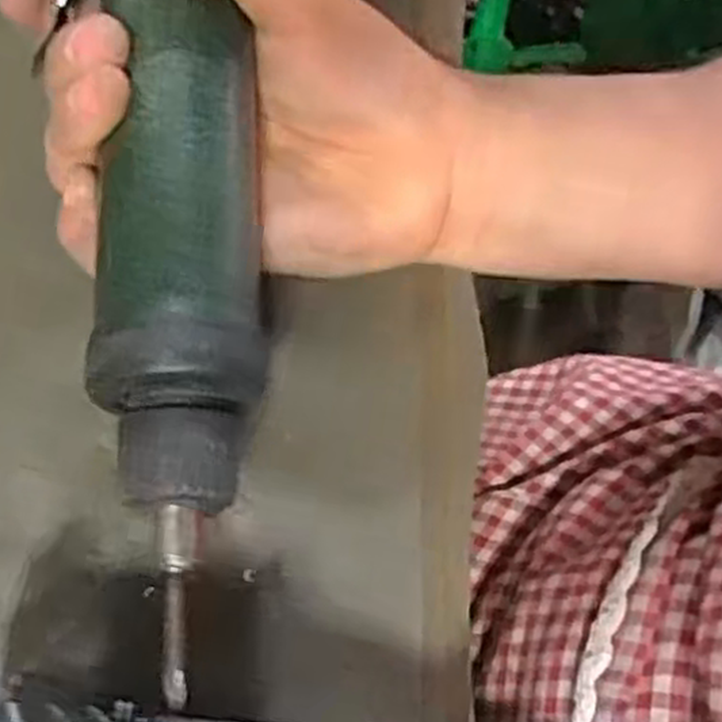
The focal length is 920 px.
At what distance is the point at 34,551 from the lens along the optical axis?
0.24m

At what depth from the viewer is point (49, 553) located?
0.806 feet

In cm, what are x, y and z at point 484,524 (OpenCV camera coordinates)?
(4.9, 7.1, 40.2)

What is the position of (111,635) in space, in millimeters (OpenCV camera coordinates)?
(-69, 76, 241)

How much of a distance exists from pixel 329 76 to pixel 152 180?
0.06m

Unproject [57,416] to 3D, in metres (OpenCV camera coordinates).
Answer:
(-0.091, 0.017, 0.260)

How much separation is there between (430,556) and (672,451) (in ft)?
0.48

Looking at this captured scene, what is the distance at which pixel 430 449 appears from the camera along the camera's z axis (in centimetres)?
29.7

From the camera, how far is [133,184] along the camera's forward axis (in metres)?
0.21

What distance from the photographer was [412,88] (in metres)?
0.25

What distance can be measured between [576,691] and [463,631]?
54mm

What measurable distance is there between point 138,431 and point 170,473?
0.01 m

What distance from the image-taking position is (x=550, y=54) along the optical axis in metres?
1.03

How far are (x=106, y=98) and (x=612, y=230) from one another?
153mm

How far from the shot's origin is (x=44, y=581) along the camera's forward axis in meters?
0.24

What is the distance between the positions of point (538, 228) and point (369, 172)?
0.06 meters

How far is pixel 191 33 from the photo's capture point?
0.742 ft

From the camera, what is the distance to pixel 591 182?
27.8 cm
